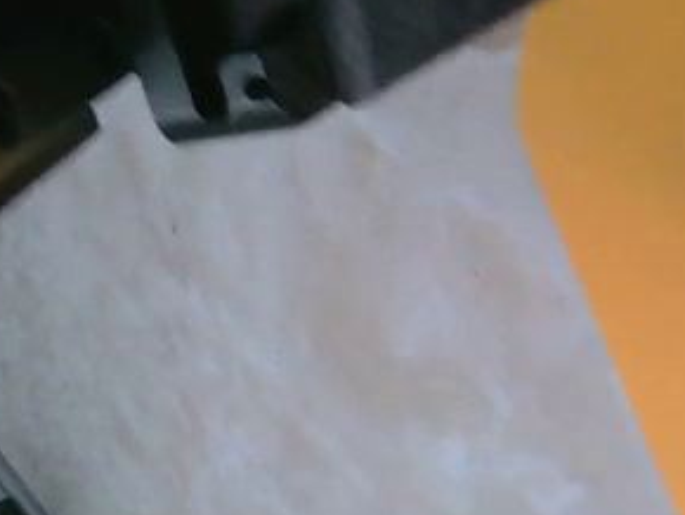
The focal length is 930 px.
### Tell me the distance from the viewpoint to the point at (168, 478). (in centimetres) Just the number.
32.7

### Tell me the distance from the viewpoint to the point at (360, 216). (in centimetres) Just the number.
19.9

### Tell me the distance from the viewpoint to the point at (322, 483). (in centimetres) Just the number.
23.7

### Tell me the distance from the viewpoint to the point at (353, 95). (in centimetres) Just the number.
8.8

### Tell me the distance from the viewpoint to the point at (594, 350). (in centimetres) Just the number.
14.9

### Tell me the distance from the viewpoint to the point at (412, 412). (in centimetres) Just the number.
19.8

